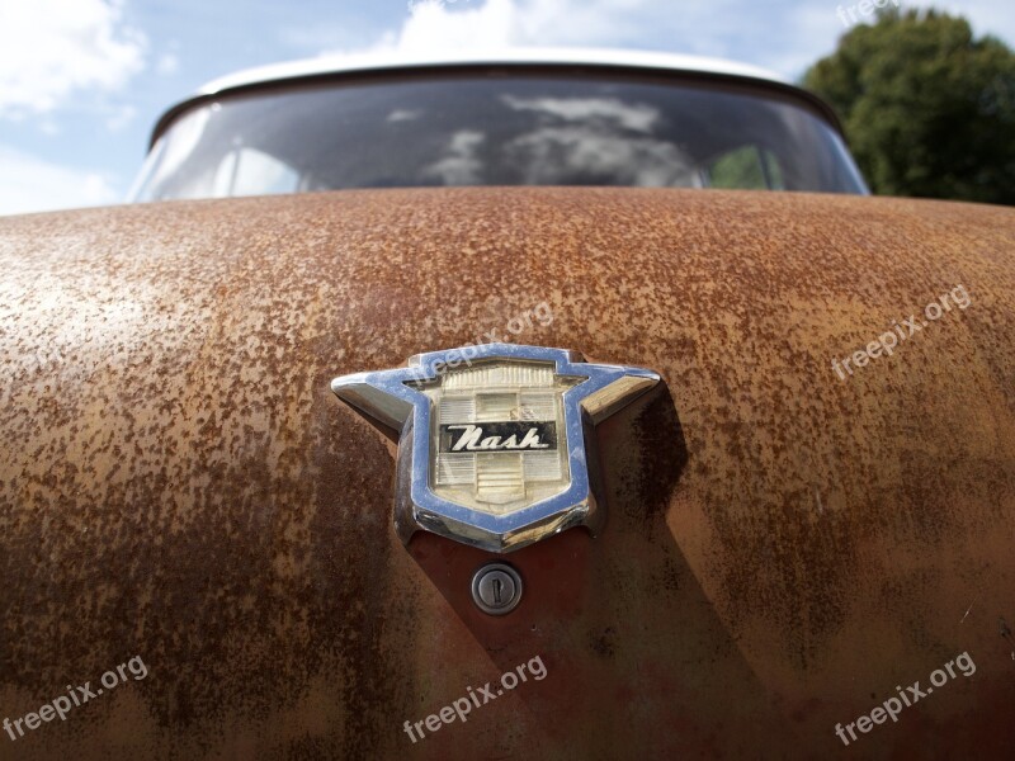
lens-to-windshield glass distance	7 ft.
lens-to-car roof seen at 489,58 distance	7 ft.
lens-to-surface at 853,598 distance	4 ft.
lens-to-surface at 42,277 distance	5 ft.
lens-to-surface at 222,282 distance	5 ft.
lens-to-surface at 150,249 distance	5 ft.
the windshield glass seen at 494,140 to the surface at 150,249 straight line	3 ft.
